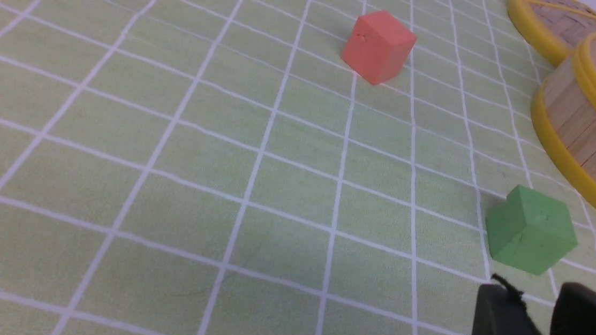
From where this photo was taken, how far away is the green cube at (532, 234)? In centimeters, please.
27.6 cm.

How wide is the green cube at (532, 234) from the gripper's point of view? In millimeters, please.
55 mm.

